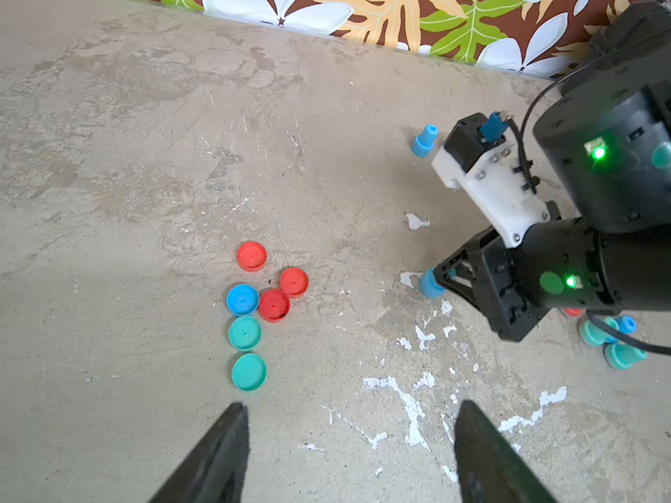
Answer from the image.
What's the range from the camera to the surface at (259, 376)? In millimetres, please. 286 mm or so.
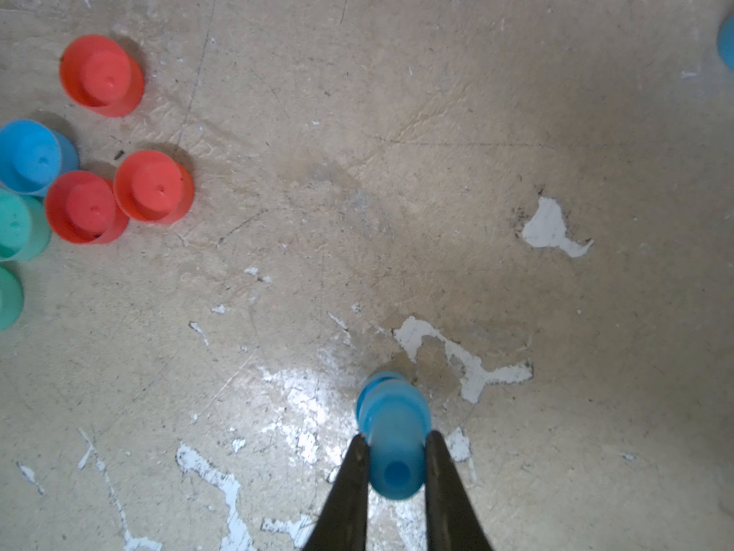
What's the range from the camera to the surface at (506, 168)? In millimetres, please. 129 mm or so.
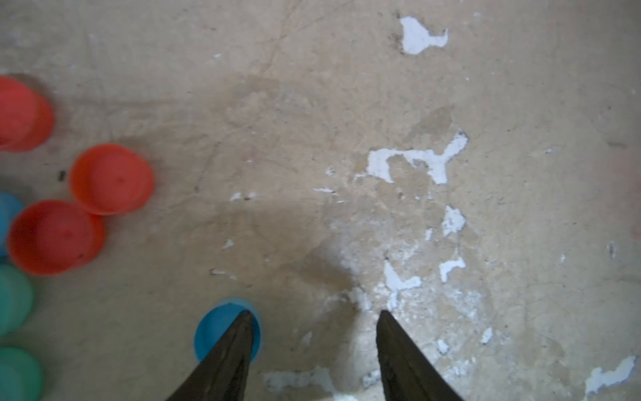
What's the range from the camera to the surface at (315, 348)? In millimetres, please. 103 mm or so.
